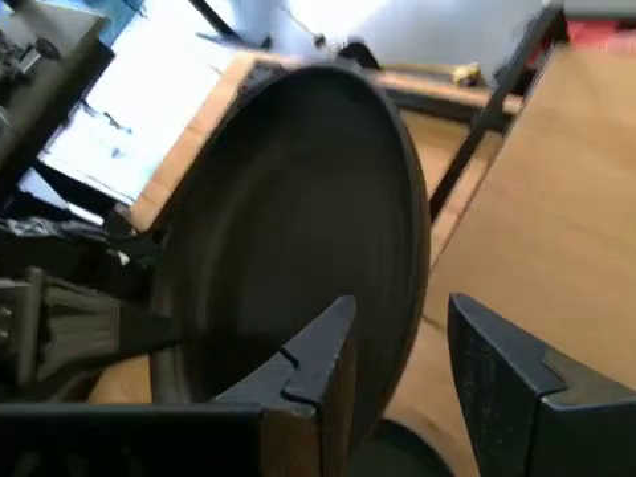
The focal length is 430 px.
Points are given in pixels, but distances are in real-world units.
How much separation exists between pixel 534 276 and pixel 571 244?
2.6cm

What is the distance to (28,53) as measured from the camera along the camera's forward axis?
0.813m

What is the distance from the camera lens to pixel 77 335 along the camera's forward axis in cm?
23.4

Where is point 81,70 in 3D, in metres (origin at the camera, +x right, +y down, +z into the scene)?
(-0.412, -0.294, 0.796)

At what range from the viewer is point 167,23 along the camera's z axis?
307.4cm

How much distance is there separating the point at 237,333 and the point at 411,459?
207mm

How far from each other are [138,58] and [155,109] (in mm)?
649

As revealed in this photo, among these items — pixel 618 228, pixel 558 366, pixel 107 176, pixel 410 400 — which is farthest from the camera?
pixel 107 176

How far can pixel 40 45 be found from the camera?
79.4cm

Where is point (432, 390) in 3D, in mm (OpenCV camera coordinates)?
(102, 135, 371)

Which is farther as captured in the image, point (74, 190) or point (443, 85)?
point (74, 190)

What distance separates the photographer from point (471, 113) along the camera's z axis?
0.442 m

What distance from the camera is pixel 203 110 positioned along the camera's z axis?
0.733m

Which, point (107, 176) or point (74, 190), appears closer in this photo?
point (74, 190)

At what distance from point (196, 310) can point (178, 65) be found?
301.4 cm

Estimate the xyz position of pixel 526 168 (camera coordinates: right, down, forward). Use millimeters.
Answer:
(126, -42, 247)

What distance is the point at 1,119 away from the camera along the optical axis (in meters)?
0.778

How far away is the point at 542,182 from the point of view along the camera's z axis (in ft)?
0.783

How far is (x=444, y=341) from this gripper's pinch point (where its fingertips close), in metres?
0.299

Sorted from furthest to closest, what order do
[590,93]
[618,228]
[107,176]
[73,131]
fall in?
[73,131] → [107,176] → [590,93] → [618,228]

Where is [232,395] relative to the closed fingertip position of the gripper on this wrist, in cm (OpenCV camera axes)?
(-3.4, 0.3, -4.7)

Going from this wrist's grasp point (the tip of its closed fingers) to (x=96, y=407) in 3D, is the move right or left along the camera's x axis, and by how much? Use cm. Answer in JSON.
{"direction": "left", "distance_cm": 4.0}

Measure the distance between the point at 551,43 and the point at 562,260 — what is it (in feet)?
0.481

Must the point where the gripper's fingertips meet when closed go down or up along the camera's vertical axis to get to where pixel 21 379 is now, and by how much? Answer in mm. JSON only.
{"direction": "down", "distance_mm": 45}

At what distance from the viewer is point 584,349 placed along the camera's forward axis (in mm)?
196

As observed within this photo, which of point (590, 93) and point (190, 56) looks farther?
point (190, 56)

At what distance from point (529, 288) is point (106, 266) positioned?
0.528m
